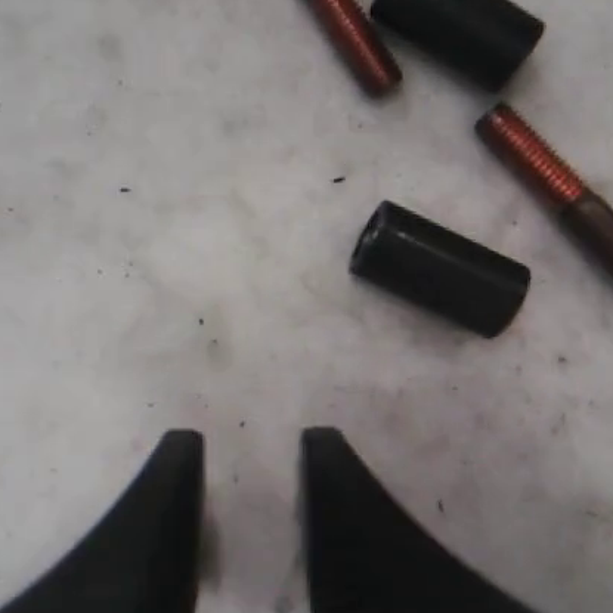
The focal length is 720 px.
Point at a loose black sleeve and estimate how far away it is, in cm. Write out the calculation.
Location: (440, 269)
Endpoints: (362, 233), (519, 309)
Size in pixels = √((519 - 362)² + (309 - 233)²) = 174 px
Actual size ≈ 3.6 cm
Depth = focal length · actual size / size in pixels = 720 · 3.6 / 174 = 14.9 cm
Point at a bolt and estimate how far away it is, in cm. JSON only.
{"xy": [606, 241], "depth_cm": 15.8}
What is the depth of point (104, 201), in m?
0.160
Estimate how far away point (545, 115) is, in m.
0.165
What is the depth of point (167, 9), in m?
0.162
